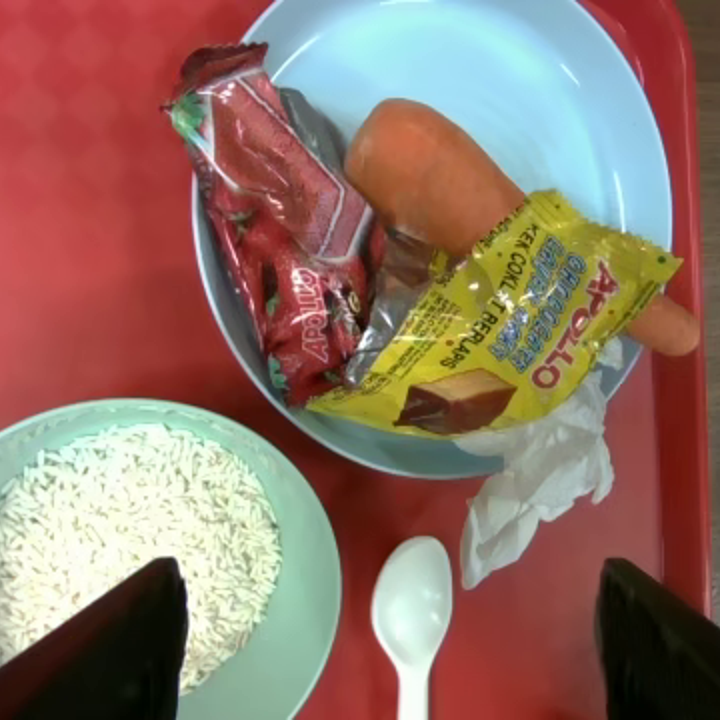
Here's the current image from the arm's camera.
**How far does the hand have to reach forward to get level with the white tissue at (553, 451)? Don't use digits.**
eleven centimetres

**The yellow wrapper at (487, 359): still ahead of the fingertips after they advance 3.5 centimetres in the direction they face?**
yes

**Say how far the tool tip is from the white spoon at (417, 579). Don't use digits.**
sixteen centimetres

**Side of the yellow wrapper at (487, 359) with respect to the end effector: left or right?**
right

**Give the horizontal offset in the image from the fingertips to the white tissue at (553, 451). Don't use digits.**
five centimetres right

